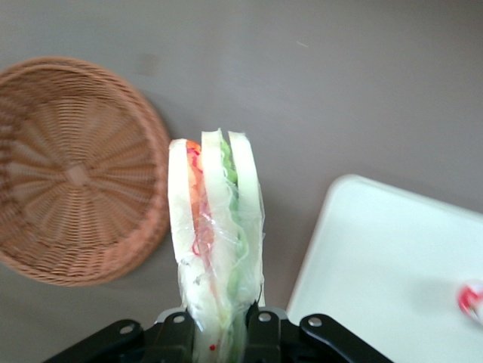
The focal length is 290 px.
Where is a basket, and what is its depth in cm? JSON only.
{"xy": [84, 215], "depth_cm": 42.1}
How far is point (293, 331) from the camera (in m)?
0.109
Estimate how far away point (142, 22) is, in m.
0.399
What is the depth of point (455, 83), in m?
0.392
